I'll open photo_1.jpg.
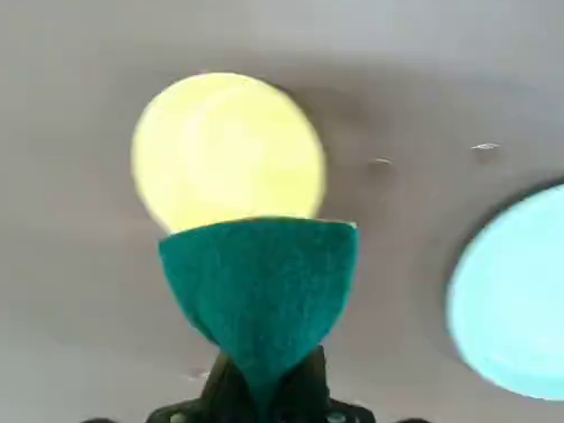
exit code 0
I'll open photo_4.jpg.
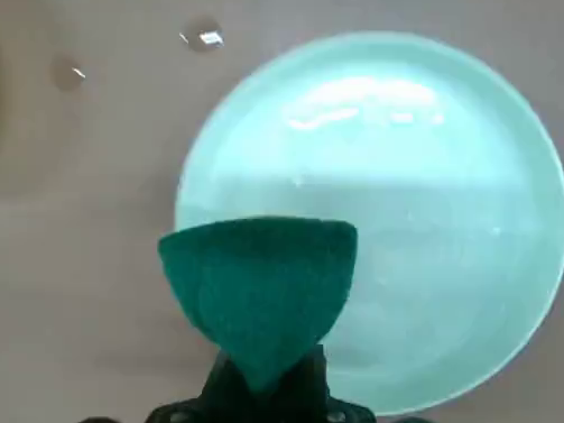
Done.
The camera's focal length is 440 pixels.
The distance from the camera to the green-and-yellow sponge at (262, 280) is 5 inches.
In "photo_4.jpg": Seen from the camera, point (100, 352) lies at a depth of 10 inches.
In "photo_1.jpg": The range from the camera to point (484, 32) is 10 inches.
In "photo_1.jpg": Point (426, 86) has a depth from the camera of 11 inches.
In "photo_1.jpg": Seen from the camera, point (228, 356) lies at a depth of 5 inches.
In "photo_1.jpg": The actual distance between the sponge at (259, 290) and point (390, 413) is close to 12 inches.
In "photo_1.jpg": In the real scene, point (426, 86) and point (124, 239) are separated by 10 inches, point to point.
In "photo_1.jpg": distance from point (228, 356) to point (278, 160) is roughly 8 inches
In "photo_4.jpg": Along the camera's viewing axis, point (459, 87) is 8 inches out.
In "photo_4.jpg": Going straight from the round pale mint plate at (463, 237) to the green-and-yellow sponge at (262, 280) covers 5 inches.
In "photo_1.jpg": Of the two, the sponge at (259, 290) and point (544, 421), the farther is point (544, 421).
